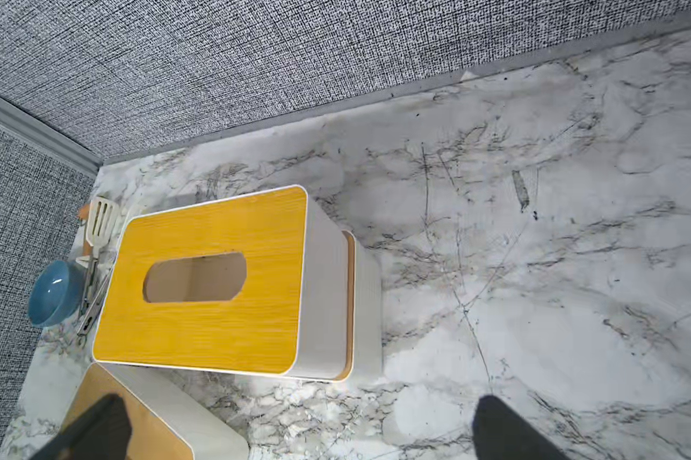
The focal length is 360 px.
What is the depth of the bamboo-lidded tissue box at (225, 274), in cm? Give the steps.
Actual size ≈ 12.7 cm
Edge pixels: (218, 370), (232, 197)
Apparent size = √((232 - 218)² + (370 - 197)²) = 174 px
Distance = focal length × actual size / apparent size = 360 × 12.7 / 174 = 26.3 cm
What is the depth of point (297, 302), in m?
0.240
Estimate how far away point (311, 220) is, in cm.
27.0
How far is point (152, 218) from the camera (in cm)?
35.0
